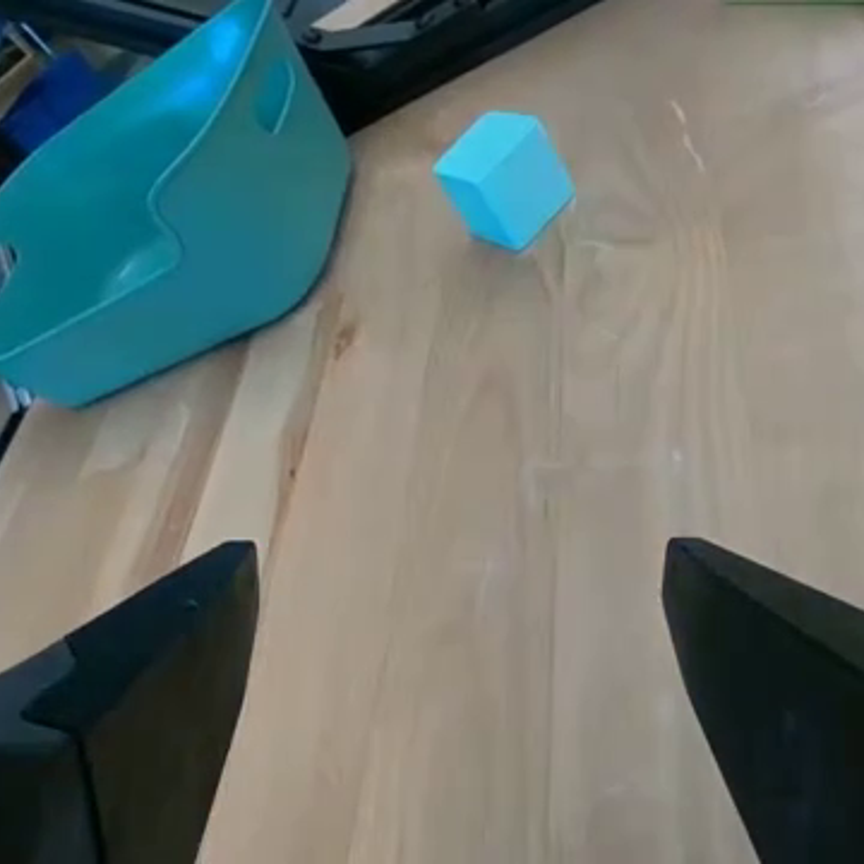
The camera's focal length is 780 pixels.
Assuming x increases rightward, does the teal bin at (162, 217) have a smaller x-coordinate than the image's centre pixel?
yes
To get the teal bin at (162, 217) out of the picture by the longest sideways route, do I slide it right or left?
right
